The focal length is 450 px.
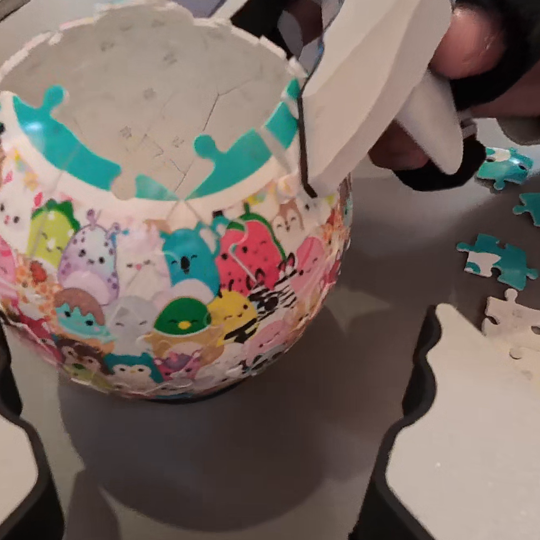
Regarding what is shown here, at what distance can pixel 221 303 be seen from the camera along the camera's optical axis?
0.105 metres

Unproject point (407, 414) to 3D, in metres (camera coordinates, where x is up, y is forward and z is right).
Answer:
(-0.035, 0.107, 0.031)

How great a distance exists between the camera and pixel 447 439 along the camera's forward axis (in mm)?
79

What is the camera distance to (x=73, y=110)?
10.1 centimetres

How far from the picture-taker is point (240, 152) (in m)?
0.104

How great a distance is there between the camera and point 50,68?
0.346ft

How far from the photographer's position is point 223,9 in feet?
0.671

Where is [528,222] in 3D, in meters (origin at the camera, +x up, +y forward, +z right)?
(0.023, 0.274, 0.139)

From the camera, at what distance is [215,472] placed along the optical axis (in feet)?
0.561

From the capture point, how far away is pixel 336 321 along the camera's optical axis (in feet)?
0.729

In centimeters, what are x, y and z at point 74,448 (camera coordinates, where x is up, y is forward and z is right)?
(-7.5, 17.0, -8.3)

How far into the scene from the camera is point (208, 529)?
15.8 centimetres
